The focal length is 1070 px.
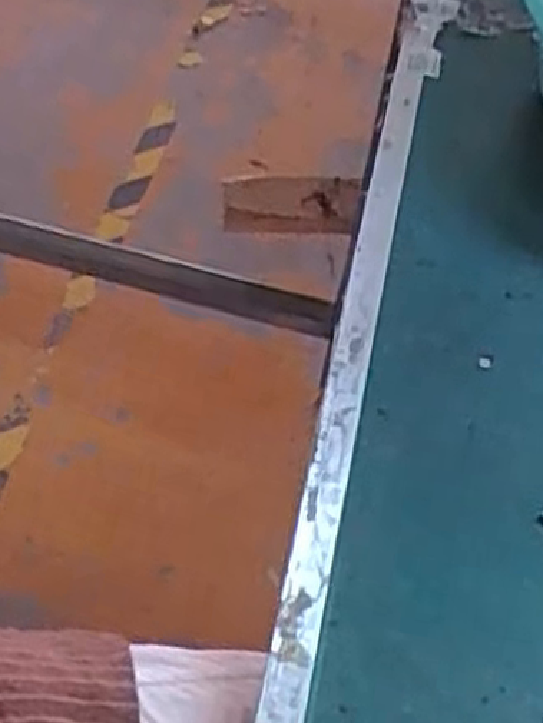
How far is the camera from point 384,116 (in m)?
0.721

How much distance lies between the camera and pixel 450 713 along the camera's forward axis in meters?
0.491

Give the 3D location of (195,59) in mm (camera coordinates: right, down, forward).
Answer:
(-140, -557, 1914)

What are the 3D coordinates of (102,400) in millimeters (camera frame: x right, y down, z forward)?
(-233, 51, 1471)

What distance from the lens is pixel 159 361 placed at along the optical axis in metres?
1.501

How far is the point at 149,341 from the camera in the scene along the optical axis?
151.2cm

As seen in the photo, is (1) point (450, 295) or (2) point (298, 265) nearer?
(1) point (450, 295)

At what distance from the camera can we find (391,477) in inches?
22.07

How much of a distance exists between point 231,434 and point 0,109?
0.792 metres

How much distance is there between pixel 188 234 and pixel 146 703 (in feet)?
3.951

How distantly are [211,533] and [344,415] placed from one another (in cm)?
83.2

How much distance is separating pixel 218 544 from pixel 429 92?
774 millimetres

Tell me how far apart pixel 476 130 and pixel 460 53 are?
9.0 cm

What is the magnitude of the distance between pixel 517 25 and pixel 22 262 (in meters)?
0.888

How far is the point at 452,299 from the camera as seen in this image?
0.626 meters

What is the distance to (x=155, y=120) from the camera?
1803 millimetres

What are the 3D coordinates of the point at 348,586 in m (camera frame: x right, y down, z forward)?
(0.037, 0.106, 0.525)

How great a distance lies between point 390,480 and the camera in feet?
1.836

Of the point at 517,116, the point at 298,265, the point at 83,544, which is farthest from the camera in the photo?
the point at 298,265

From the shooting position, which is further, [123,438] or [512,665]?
[123,438]

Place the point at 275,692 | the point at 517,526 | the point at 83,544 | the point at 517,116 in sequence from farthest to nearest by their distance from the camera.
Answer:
1. the point at 83,544
2. the point at 517,116
3. the point at 517,526
4. the point at 275,692

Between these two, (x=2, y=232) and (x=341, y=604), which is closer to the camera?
(x=341, y=604)

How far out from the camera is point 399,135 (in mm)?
717
